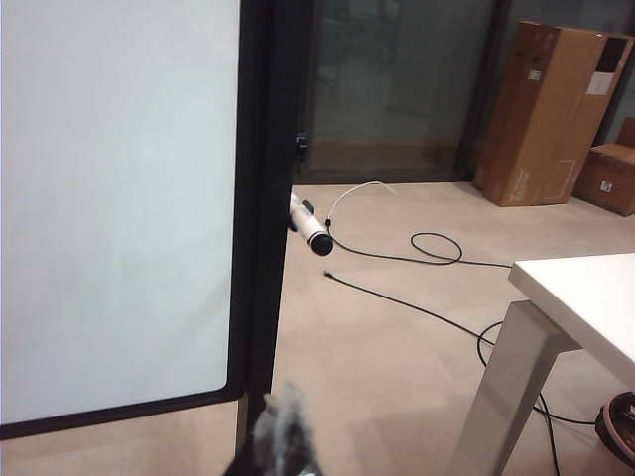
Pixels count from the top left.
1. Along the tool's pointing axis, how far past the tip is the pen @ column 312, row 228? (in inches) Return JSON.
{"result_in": 7.4}
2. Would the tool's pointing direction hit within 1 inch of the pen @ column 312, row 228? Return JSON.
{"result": false}
